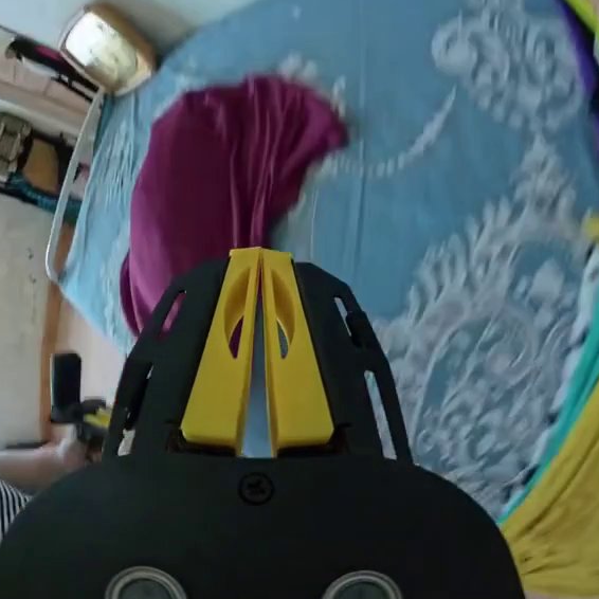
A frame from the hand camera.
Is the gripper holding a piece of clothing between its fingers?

No, there is nothing between the gripper's fingers.

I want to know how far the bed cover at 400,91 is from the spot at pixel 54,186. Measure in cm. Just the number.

380.0

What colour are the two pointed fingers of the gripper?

Yellow

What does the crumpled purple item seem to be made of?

It seems to be made of soft, smooth fabric.

